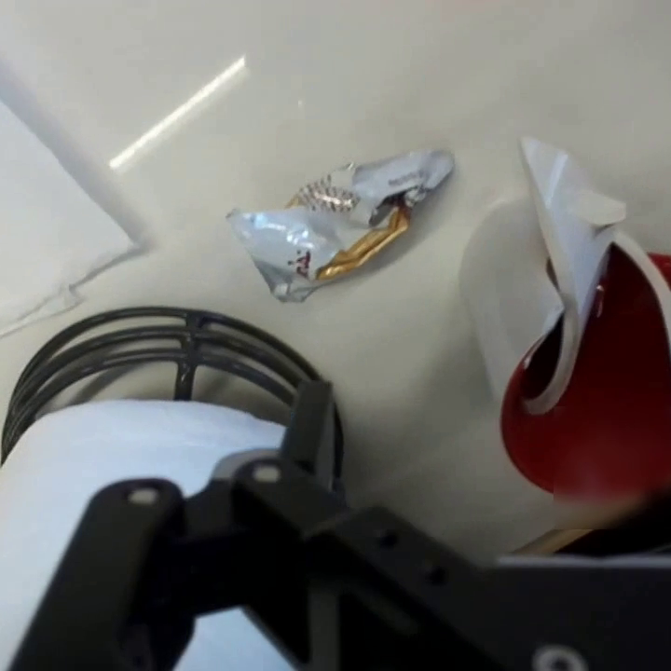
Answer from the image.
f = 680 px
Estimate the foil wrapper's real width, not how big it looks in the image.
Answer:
3.8 centimetres
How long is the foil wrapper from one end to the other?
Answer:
7.8 centimetres
